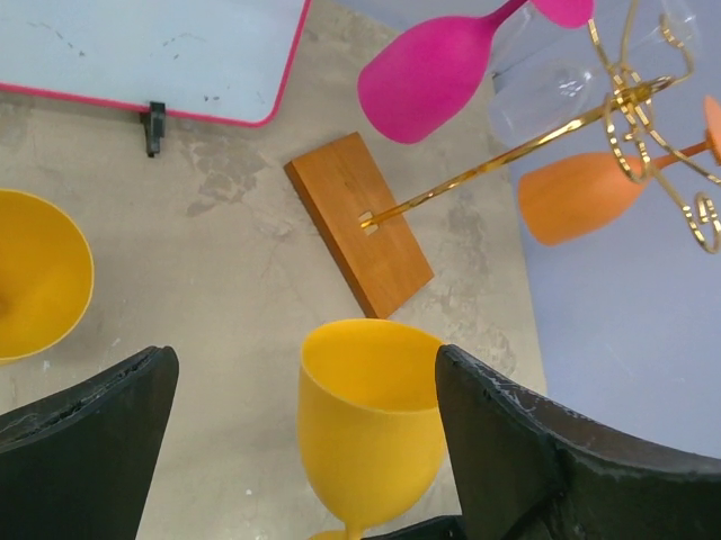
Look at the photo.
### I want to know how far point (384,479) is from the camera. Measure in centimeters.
22.0 cm

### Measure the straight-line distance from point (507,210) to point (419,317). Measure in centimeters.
30.3 cm

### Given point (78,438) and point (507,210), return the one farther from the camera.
point (507,210)

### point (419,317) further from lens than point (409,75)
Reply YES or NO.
YES

